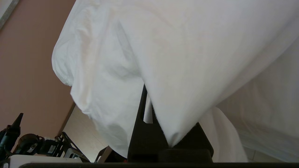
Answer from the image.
The surface at <60, 140> has a depth from the camera of 80.1 cm.
The surface at <14, 135> has a depth from the camera of 69.1 cm.
The surface at <239, 122> has a depth from the camera of 26.3 cm.
The surface at <8, 138> has a depth from the camera of 68.2 cm.
The surface at <14, 135> and the surface at <239, 122> are 90.2 cm apart.
